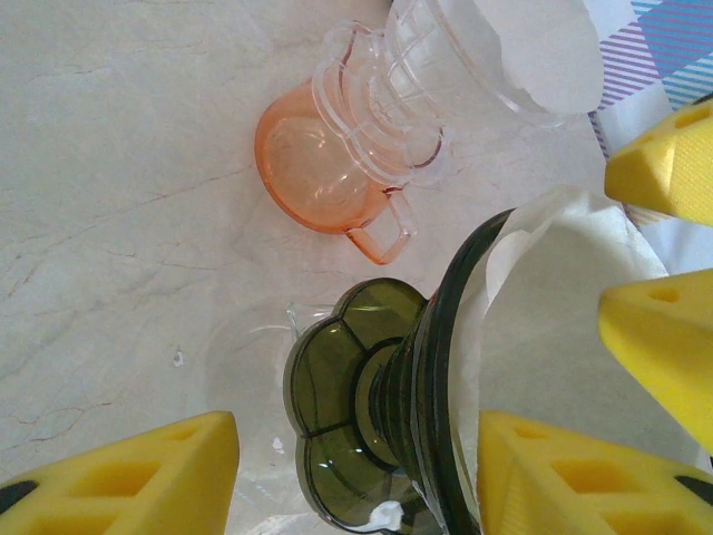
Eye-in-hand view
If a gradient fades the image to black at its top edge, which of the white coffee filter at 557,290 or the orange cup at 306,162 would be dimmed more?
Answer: The orange cup.
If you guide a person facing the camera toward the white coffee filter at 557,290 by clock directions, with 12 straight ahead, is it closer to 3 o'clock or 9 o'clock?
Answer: 9 o'clock.
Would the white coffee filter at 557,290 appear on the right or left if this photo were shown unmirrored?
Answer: Right.
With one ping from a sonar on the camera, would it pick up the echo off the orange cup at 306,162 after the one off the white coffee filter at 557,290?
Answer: Yes.
